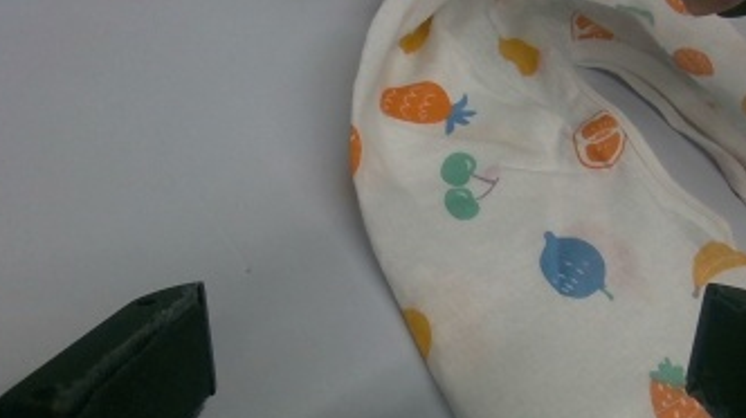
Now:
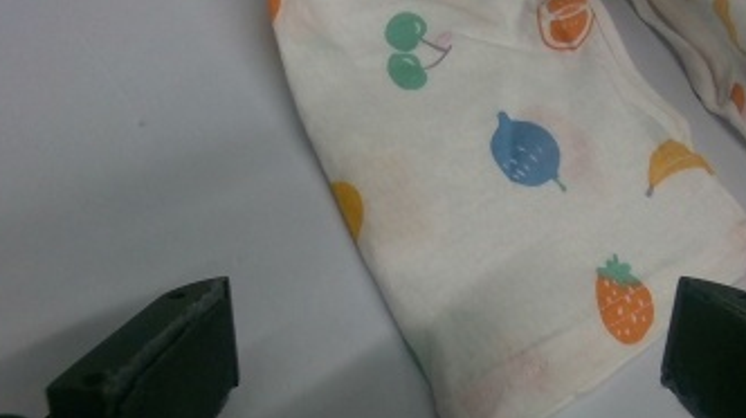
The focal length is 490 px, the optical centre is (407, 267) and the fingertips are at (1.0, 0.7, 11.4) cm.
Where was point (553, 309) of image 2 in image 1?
[610, 414]
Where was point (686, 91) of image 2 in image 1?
[725, 191]
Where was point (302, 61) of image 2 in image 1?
[375, 207]
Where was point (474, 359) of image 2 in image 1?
out of view
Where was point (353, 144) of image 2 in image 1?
[420, 275]
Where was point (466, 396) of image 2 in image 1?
out of view
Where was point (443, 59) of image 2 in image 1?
[492, 189]
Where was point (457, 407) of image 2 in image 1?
out of view
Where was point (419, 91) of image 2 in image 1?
[472, 220]
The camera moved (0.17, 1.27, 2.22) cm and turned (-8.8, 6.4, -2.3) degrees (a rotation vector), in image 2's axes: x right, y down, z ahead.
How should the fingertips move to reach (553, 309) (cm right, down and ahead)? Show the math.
In image 1: (610, 414)
Lens distortion: small, but the shift is too small to rely on once the turn is undone
Depth by eye ≈ 14.7 cm
Right of the camera = (x − centre x) × depth / focal length = (553 − 407) × 14.7 / 490 = 4.4 cm
Down from the camera = (y − centre y) × depth / focal length = (309 − 267) × 14.7 / 490 = 1.3 cm
From the fingertips = (right, down, depth) − fingertips = (4.4, 1.3, 14.7) − (1.0, 0.7, 11.4) = (3.4, 0.6, 3.3) cm
Between the fingers? no
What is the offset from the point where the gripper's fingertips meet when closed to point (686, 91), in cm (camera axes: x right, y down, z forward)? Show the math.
In image 1: (725, 191)
Lens distortion: small, but the shift is too small to rely on once the turn is undone
Depth by eye ≈ 22.5 cm
Right of the camera ≈ 13.0 cm
Down from the camera ≈ -8.2 cm
From the fingertips = (right, down, depth) − fingertips = (13.0, -8.2, 22.5) − (1.0, 0.7, 11.4) = (12.0, -8.9, 11.1) cm
Between the fingers? no
